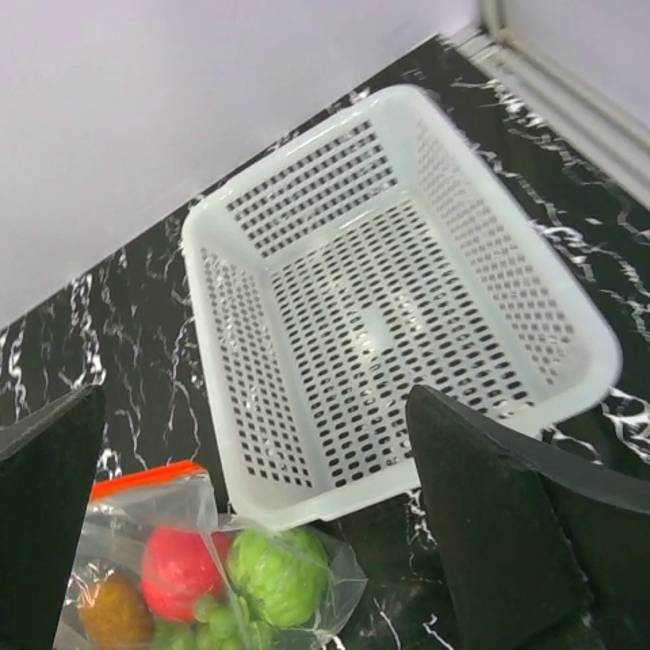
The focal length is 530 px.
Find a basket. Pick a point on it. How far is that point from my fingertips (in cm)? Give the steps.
Where the fingertips would meet: at (253, 400), depth ≈ 14.9 cm
Basket: at (367, 264), depth ≈ 54.1 cm
Ahead = object depth - fingertip depth = 54.1 - 14.9 = 39.2 cm
Right of the fingertips ≈ 11.2 cm
Down from the fingertips ≈ -8.7 cm
Total distance = √(ahead² + right² + down²) = √(39.2² + 11.2² + (-8.7)²) = 41.7 cm
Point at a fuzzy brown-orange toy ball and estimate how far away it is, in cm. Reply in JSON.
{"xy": [114, 612], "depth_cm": 40.2}
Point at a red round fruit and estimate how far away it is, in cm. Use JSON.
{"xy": [180, 572], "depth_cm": 39.7}
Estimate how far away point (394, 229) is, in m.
0.54
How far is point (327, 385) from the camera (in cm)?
50.0
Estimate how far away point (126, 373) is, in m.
0.65
